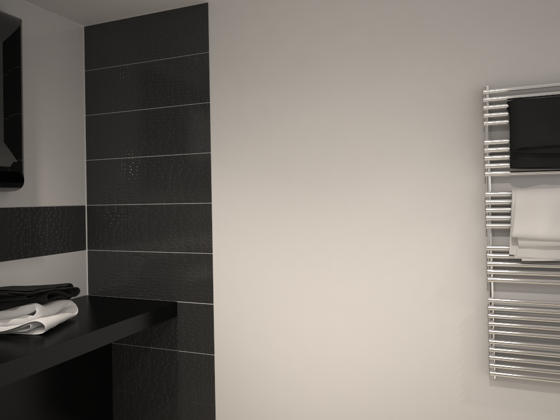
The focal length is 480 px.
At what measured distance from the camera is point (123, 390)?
9.55 feet

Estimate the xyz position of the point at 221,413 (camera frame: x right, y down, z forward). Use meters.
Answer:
(-0.32, 1.20, 2.66)

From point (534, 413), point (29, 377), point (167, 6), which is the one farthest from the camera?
point (167, 6)

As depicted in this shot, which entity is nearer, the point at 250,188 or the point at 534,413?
the point at 534,413

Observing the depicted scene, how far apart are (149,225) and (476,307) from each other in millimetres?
1810

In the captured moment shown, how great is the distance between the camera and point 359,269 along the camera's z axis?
2379mm

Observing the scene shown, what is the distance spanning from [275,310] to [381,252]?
0.64 metres

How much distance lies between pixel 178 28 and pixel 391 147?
4.62ft

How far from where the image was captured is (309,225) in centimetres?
248

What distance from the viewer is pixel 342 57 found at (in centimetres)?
241

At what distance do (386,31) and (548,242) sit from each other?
119 centimetres

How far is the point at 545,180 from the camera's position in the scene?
6.81 ft

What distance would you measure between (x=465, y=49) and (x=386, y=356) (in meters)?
1.48

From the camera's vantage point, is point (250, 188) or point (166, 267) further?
point (166, 267)

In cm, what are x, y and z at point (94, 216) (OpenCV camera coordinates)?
(-114, 14, 300)

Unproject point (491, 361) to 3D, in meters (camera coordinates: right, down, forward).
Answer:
(0.93, 0.73, 2.13)

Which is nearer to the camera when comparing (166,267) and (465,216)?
(465,216)

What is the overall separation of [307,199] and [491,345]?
3.52ft

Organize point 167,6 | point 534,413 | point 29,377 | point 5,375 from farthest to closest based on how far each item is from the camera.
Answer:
1. point 167,6
2. point 29,377
3. point 534,413
4. point 5,375

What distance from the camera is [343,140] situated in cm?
241

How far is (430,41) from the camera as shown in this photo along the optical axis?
2.26 meters

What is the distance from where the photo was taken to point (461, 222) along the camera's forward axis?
2202 millimetres

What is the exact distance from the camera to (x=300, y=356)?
98.1 inches
